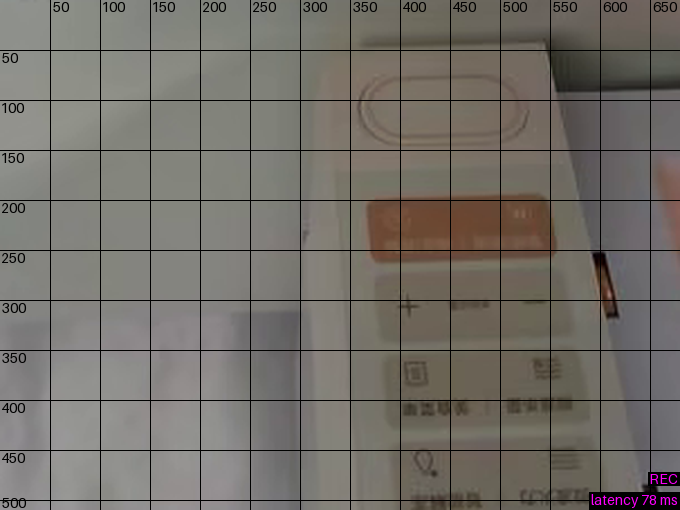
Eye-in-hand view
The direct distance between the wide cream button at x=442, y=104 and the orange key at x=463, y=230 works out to 49mm.
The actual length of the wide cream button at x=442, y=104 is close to 56mm.
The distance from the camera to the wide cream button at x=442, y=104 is 301mm.
